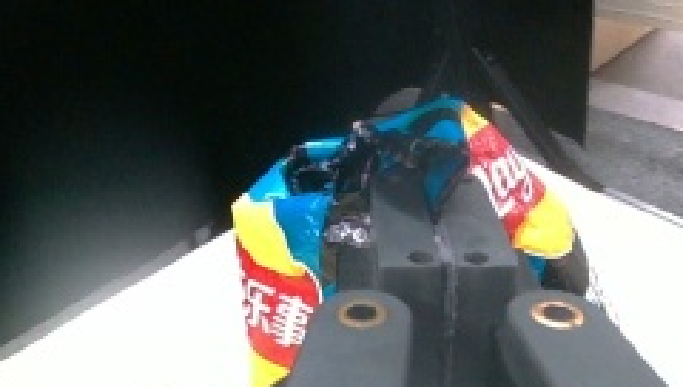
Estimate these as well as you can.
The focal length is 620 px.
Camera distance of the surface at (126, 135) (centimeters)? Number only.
126.0
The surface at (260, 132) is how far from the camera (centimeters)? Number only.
141.8
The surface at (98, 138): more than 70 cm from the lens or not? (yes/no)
yes
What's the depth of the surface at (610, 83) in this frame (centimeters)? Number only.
177.7
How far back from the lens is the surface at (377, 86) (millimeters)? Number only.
1535
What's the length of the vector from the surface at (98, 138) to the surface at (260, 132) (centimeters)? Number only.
34.9
